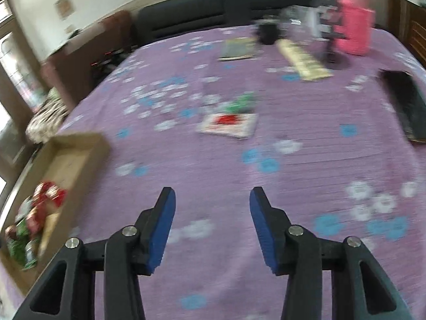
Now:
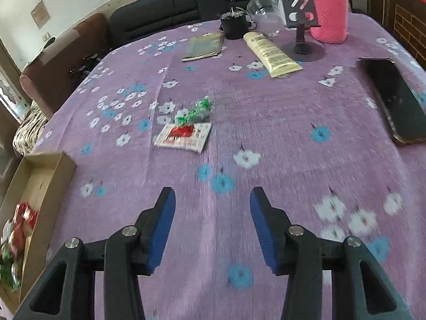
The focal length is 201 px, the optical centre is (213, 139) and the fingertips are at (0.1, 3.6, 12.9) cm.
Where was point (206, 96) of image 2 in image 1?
[246, 92]
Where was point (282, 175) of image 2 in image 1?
[317, 161]
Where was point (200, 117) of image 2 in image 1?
[243, 108]
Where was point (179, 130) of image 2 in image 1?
[223, 119]
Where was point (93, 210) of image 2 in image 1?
[131, 190]
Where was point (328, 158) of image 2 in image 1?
[355, 150]
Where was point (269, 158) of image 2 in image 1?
[306, 147]
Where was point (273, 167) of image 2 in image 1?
[309, 155]
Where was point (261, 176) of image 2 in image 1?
[300, 162]
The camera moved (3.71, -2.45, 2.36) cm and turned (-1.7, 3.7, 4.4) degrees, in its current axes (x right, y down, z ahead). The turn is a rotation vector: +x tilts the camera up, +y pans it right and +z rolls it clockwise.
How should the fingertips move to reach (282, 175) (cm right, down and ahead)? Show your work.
Same point in image 1: (317, 161)
Lens distortion: noticeable, but triangulation still works here
Without the rotation = (317, 161) rotated by (1.7, -3.7, -4.4) degrees = (302, 147)
Shift in y = 147 - 175 = -28 px
Pixels from centre = 147 - 139 = 8 px
Depth = (focal length * move down - pixels from centre * move ahead) / shift = (201 * (-2.45) - 8 * 2.36) / (-28) = (-492.45 - 18.88) / (-28) = -511.33 / (-28) = 18.3 cm
Right of the camera ≈ 6.6 cm
Down from the camera ≈ 3.4 cm
From the fingertips = (right, down, depth) - fingertips = (6.6, 3.4, 18.3) - (0.1, 3.6, 12.9) = (6.5, -0.2, 5.4) cm
Would the fingertips close on that exact spot? no
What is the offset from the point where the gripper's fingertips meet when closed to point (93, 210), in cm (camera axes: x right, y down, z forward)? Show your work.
Same point in image 1: (131, 190)
Lens distortion: too large to triangulate
Depth by eye ≈ 21.5 cm
Right of the camera ≈ -15.5 cm
Down from the camera ≈ 9.1 cm
From the fingertips = (right, down, depth) - fingertips = (-15.5, 9.1, 21.5) - (0.1, 3.6, 12.9) = (-15.6, 5.5, 8.6) cm
Would the fingertips close on that exact spot? no
